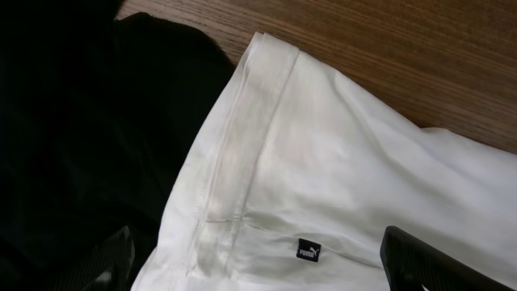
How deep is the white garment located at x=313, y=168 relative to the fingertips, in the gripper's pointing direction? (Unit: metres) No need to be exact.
0.09 m
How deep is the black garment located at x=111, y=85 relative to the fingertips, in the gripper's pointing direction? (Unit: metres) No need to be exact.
0.09 m
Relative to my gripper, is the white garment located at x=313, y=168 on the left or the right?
right
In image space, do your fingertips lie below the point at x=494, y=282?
no
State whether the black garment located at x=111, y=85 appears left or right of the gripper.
left
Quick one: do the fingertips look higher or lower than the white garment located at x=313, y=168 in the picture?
lower
